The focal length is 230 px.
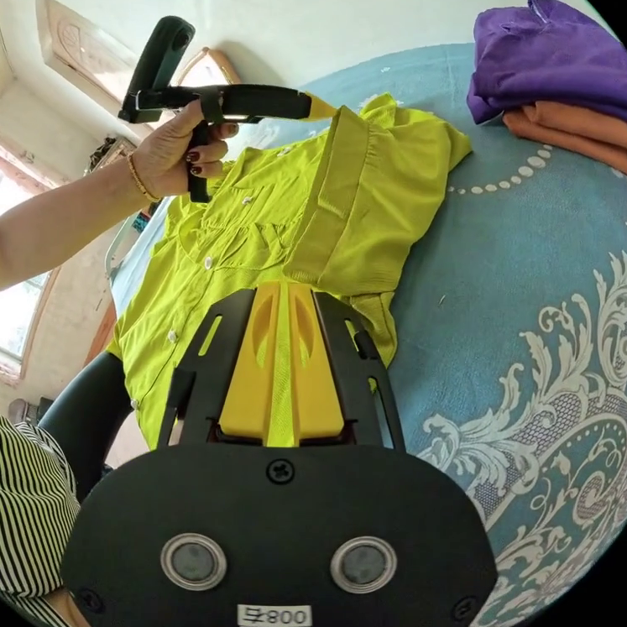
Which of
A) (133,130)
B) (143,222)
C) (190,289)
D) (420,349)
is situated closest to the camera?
(420,349)

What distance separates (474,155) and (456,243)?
14.5cm

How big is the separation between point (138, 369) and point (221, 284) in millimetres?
280

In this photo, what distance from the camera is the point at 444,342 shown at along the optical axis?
0.184 metres

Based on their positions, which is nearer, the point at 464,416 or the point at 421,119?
the point at 464,416

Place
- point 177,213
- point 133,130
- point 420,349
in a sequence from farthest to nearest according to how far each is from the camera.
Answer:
1. point 133,130
2. point 177,213
3. point 420,349

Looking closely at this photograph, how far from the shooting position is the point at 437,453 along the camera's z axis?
6.02 inches

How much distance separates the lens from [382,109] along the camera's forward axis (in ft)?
0.903

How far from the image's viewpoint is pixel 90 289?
2589 millimetres

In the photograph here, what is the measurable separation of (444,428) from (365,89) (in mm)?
676

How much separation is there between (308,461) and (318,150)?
1.596ft

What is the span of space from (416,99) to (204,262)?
541mm

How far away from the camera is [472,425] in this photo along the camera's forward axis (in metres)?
0.148

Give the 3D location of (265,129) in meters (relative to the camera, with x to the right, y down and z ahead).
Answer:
(-0.145, -0.621, 0.634)

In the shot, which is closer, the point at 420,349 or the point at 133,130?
the point at 420,349

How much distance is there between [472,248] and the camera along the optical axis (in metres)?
0.197

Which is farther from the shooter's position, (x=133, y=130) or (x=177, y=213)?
(x=133, y=130)

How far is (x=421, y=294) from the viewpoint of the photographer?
0.689 ft

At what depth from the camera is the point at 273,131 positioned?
1.931 feet

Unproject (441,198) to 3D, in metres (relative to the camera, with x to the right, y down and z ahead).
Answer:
(0.139, -0.116, 0.214)

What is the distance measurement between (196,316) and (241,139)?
79.0 cm

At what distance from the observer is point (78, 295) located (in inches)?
96.56

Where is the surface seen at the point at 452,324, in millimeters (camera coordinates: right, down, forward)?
(120, 11, 186)
